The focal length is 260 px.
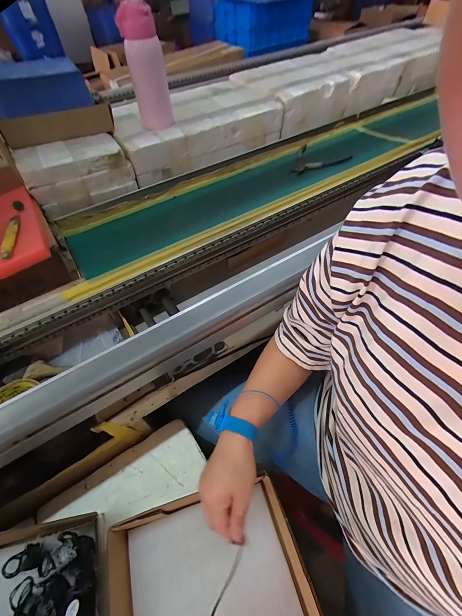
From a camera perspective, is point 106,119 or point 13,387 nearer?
point 13,387

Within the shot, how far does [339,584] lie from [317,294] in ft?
2.769

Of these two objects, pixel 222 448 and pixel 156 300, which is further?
pixel 156 300

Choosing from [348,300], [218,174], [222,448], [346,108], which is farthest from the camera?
[346,108]

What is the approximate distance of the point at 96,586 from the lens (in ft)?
1.019

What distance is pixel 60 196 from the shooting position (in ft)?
1.859

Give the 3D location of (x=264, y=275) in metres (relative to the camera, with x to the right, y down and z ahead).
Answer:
(0.050, -0.048, 0.411)

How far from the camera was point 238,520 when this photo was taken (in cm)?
29.3

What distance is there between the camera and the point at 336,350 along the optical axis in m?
0.292

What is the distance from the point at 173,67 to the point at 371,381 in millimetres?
1481

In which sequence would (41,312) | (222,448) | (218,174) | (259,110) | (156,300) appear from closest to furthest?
(222,448) → (41,312) → (156,300) → (218,174) → (259,110)

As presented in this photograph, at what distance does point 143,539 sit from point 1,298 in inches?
18.50

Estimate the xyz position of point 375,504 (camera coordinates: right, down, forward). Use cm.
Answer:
(13.7, 18.9, 24.9)

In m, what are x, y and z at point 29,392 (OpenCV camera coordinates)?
(-0.241, 0.102, 0.296)

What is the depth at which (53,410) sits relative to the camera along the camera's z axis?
288 mm

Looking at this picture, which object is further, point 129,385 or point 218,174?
point 218,174

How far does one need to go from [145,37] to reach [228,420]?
740 millimetres

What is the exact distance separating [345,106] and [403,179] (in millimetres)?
874

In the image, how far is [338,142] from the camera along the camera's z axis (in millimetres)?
722

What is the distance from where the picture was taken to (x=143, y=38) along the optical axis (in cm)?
54.5

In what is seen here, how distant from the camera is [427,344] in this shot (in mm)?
196

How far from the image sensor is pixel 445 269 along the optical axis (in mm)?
190

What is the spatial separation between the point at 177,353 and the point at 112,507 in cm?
30.2
